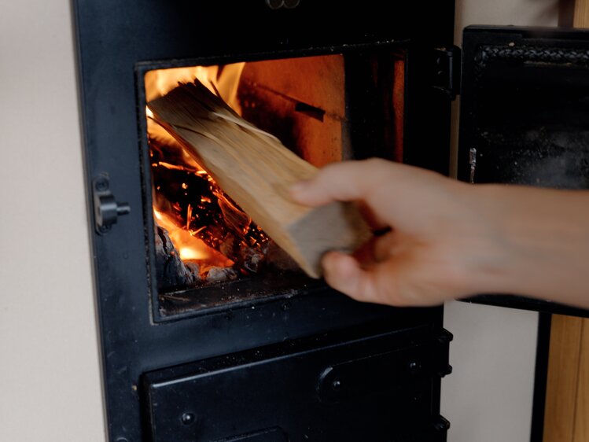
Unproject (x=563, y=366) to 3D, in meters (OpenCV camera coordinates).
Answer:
(0.45, 0.24, 1.44)

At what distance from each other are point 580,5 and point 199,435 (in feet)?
2.63

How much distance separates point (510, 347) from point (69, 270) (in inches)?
29.6

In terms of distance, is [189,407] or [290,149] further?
[290,149]

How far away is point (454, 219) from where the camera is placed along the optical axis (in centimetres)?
77

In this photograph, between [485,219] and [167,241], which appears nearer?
[485,219]

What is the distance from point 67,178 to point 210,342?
0.27 m

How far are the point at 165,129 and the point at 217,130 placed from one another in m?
0.10

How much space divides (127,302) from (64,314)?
0.09 m

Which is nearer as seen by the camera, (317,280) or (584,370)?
(317,280)

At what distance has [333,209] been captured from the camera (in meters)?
0.98

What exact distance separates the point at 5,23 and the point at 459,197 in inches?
20.9

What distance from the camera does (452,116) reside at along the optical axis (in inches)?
50.4

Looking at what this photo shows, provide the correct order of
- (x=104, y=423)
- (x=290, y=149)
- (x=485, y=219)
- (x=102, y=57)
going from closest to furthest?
1. (x=485, y=219)
2. (x=102, y=57)
3. (x=104, y=423)
4. (x=290, y=149)

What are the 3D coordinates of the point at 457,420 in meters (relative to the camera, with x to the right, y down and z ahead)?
(0.27, 0.33, 1.44)

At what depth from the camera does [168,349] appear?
3.49 feet

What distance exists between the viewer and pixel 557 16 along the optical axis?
1.27 meters

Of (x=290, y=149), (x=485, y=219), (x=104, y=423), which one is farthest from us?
(x=290, y=149)

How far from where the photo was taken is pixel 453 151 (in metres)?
1.27

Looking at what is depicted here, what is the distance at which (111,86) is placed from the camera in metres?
0.95

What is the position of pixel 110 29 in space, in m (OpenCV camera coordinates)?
(-0.20, -0.21, 0.94)

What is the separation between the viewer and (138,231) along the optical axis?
3.31ft

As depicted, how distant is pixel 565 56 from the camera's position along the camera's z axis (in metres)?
1.03
